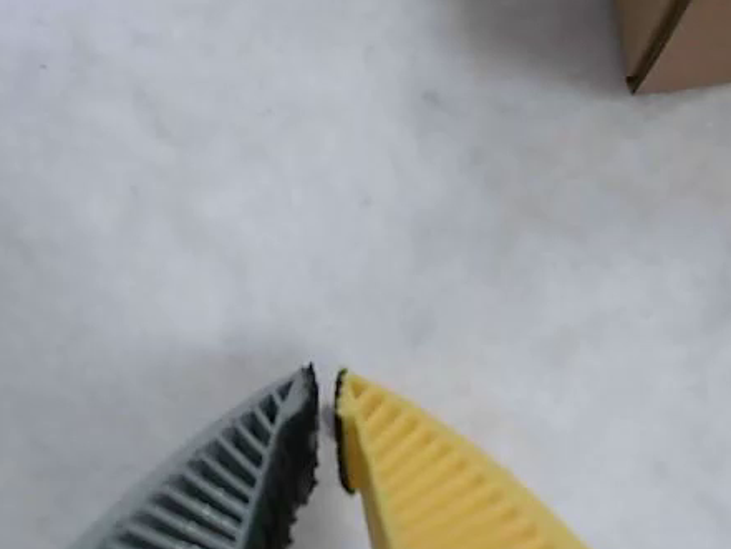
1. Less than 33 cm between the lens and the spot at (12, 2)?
yes
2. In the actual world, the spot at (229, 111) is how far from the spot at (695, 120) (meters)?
Around 0.098 m.
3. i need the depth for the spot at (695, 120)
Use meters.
0.151 m, roughly.
